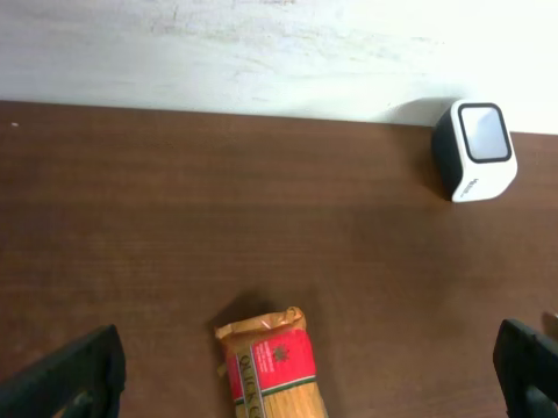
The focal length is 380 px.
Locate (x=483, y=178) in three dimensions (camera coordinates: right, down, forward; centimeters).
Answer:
(27.1, -4.1, 47.8)

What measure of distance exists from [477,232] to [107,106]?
1.735ft

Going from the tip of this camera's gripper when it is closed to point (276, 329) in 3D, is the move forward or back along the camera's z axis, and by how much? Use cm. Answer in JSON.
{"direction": "forward", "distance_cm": 26.8}

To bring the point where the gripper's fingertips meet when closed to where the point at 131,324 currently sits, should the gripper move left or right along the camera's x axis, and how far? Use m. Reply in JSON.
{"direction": "left", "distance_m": 0.153}

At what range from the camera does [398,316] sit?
1.389ft

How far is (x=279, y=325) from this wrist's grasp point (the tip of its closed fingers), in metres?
0.279

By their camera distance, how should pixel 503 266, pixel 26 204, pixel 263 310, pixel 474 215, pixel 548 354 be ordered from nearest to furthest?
1. pixel 548 354
2. pixel 263 310
3. pixel 26 204
4. pixel 503 266
5. pixel 474 215

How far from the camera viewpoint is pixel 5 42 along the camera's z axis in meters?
0.447

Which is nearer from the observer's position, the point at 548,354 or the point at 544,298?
the point at 548,354

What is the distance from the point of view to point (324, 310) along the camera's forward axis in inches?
16.42

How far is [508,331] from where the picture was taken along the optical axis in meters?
0.081

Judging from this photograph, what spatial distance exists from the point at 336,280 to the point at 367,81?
27.4cm

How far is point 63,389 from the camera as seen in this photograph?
82 millimetres

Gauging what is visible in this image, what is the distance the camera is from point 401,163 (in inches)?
21.32

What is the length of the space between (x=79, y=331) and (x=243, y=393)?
170mm

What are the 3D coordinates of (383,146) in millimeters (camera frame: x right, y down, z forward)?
(156, -93, 553)

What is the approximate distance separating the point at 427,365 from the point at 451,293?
9.6 centimetres

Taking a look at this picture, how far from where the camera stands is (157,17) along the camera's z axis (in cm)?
42.4

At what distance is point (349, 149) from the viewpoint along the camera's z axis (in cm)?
54.1

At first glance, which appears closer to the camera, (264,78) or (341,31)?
(341,31)

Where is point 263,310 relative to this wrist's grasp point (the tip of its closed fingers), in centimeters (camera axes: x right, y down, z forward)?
(-2.3, 7.5, 31.5)

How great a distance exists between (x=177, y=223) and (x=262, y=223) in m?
0.098

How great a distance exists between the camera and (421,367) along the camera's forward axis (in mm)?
397

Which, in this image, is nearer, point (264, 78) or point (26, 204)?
point (26, 204)

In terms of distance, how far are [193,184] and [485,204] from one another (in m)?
0.408

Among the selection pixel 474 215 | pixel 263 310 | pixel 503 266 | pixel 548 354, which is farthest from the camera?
pixel 474 215

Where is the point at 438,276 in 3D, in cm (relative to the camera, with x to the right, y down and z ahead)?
(20.0, 8.5, 45.5)
